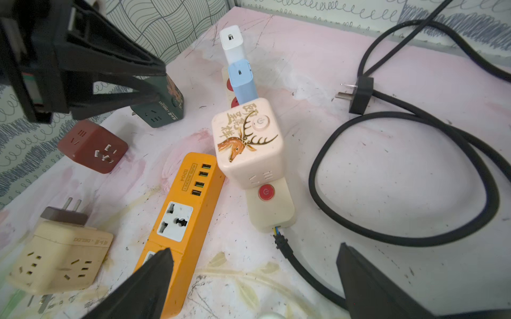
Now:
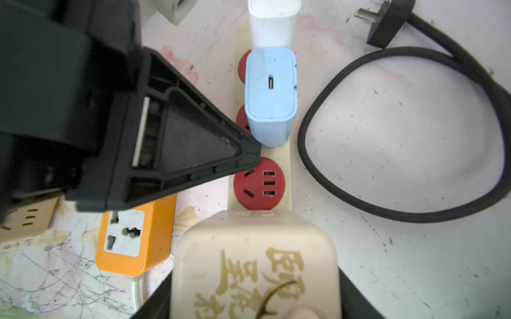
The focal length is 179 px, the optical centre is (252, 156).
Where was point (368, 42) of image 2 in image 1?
[350, 112]
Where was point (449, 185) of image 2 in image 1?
[449, 212]
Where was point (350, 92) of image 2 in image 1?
[344, 146]
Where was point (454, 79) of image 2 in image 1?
[423, 130]
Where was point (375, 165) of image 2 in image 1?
[378, 201]
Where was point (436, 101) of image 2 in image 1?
[414, 147]
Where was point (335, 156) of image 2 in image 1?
[343, 196]
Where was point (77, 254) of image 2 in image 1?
hidden
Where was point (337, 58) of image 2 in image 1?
[330, 124]
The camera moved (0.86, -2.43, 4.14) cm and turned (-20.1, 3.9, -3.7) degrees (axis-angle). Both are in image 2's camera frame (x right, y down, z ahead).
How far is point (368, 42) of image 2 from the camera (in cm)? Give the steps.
Same point in image 1: (350, 112)
Lens distortion: small, but non-square pixels can throw off triangulation
Depth: about 16.7 cm
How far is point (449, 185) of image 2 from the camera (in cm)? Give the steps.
Same point in image 1: (449, 212)
Lens distortion: small
Corrected for the turn = (449, 212) rotated by (20.1, -3.9, 3.7) degrees = (413, 157)
Disparity in x = 413 - 449 = -36 px
Pixels from centre = 413 - 252 = 161 px
Depth = (focal length * move right - pixels from centre * move ahead) / disparity = (179 * 0.86 - 161 * 4.14) / (-36) = (153.94 - 666.54) / (-36) = -512.6 / (-36) = 14.2 cm
